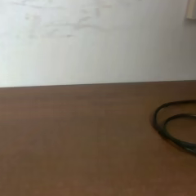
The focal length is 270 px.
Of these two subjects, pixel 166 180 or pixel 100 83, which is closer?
pixel 166 180

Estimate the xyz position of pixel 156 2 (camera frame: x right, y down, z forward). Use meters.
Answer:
(0.118, -0.202, 0.614)

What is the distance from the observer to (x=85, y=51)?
621 mm

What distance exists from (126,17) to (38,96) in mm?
255

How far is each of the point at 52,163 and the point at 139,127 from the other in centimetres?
18.0

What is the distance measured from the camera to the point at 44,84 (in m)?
0.63

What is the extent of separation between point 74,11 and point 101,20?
63 mm

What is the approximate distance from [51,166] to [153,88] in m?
0.35

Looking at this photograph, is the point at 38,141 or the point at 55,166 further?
the point at 38,141

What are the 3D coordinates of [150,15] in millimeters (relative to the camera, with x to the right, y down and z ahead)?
(108, -178, 623)

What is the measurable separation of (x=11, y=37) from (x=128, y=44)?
0.866 feet

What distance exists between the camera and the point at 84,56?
24.61 inches

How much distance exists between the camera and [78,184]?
339mm

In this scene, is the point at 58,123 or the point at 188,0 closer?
the point at 58,123

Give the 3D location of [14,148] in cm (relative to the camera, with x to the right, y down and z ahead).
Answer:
(-13.0, 7.8, 39.4)

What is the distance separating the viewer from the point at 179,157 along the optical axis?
0.41 meters

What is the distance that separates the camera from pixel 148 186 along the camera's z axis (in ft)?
1.16

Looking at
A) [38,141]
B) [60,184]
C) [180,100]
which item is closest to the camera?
[60,184]

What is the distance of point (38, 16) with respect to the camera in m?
0.56

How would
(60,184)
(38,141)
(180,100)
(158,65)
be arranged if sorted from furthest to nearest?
(158,65) → (180,100) → (38,141) → (60,184)

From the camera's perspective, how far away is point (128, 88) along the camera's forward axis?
0.64 meters

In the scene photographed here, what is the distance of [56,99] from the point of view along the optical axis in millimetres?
563

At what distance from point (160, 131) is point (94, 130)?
0.355 feet
